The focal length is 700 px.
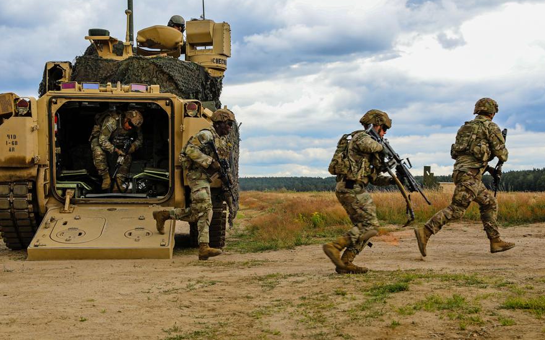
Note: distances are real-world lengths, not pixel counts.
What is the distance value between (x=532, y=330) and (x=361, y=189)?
3093 millimetres

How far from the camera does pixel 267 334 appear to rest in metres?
4.87

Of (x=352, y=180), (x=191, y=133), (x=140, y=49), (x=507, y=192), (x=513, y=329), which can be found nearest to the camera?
(x=513, y=329)

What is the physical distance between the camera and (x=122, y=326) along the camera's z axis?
201 inches

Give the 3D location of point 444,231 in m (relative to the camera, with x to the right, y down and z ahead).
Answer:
(3.07, 1.10, 12.54)

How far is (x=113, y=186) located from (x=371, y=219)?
5.17 m

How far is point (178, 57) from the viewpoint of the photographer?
14773 millimetres

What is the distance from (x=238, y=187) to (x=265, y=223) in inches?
89.1

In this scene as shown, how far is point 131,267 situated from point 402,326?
436 centimetres

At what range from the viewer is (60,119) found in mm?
11534

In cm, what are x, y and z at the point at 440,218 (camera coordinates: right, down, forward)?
(209, 61, 878)

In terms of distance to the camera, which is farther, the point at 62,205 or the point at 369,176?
the point at 62,205

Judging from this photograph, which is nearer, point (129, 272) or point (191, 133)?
point (129, 272)

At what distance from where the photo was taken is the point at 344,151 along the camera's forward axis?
751cm

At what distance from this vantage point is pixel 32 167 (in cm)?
966

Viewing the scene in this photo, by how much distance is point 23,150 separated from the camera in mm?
9463

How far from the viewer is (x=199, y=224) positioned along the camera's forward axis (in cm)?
908

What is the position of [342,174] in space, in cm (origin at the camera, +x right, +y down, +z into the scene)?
(74, 5, 744)

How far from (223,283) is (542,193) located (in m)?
12.1

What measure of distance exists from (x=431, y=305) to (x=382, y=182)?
273cm

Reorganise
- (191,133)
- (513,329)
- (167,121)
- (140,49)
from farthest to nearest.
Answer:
(140,49), (167,121), (191,133), (513,329)

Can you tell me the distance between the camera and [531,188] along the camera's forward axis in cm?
4143

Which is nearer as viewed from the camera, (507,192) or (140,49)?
(140,49)
